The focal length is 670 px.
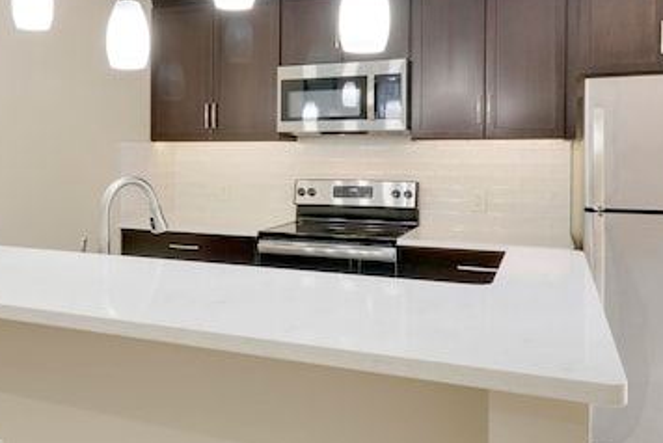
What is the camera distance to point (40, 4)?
5.74 feet

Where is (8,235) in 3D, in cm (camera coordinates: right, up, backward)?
(-153, -7, -303)

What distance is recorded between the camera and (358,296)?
1.50 meters

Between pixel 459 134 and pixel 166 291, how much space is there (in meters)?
2.51

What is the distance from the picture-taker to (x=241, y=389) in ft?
5.24

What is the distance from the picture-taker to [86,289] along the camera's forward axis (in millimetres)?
1483

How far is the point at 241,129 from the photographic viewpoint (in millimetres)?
4061

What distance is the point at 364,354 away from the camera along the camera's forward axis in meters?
1.11

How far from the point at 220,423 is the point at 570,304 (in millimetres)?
829

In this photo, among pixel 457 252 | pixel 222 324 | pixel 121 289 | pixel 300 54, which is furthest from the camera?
pixel 300 54

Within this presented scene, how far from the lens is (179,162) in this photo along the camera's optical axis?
14.7 ft

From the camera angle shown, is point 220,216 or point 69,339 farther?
point 220,216

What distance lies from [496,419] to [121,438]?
3.25ft

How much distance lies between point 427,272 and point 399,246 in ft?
0.59

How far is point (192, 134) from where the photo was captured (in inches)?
163

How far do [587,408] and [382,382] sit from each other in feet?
1.44

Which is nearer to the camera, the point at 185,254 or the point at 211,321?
the point at 211,321

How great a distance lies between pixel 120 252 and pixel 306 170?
1.26 metres

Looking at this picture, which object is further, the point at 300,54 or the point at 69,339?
the point at 300,54

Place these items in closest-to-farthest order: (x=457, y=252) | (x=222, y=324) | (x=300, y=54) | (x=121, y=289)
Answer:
(x=222, y=324)
(x=121, y=289)
(x=457, y=252)
(x=300, y=54)

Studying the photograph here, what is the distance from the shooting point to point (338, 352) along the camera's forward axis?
44.1 inches

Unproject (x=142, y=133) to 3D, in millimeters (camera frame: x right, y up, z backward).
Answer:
(-1200, 559, -4116)

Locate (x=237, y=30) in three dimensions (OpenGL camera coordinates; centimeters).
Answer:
(-58, 118, -402)
